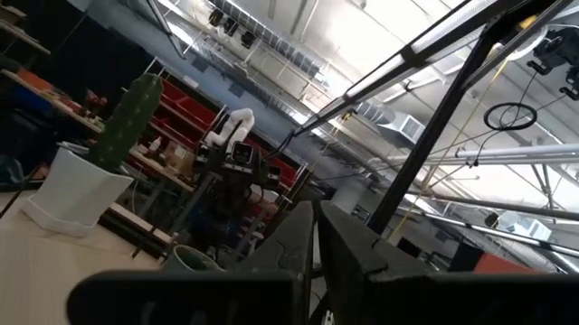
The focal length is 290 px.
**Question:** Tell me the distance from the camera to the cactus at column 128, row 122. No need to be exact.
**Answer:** The cactus at column 128, row 122 sits about 0.6 m away.

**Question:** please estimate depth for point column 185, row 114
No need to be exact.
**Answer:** About 3.5 m from the camera.

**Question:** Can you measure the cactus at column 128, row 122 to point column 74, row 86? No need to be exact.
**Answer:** Looks like 3.4 m.

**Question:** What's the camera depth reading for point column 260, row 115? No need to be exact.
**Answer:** Estimated at 4.9 m.

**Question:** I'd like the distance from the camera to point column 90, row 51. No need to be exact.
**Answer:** The depth is 3.3 m.

